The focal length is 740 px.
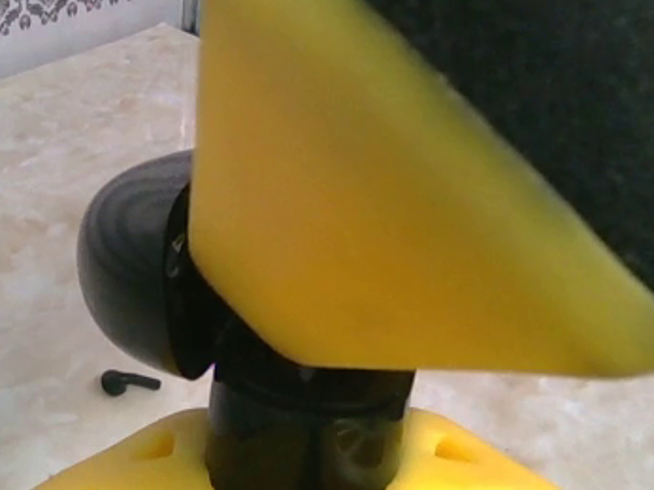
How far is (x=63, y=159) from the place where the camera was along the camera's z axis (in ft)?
1.922

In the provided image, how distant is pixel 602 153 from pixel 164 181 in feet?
0.155

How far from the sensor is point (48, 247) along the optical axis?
49.8cm

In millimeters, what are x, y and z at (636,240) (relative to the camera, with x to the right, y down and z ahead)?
(16, 0, 40)

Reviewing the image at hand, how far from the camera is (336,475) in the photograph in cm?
7.3

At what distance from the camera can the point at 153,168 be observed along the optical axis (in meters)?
0.078

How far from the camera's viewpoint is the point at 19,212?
1.718 ft

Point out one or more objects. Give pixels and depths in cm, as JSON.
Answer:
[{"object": "open black charging case", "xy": [151, 264], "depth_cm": 6.8}]

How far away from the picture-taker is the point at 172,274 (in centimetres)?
6.9

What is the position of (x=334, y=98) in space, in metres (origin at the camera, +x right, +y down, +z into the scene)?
(0.000, -0.008, 0.041)

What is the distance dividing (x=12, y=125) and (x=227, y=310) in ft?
1.990

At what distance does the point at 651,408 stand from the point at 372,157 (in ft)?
1.603

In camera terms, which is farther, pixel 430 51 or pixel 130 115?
pixel 130 115

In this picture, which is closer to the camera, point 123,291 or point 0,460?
point 123,291

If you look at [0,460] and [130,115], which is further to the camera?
[130,115]

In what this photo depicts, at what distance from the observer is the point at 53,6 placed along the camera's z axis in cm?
71.4

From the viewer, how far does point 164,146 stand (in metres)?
0.629
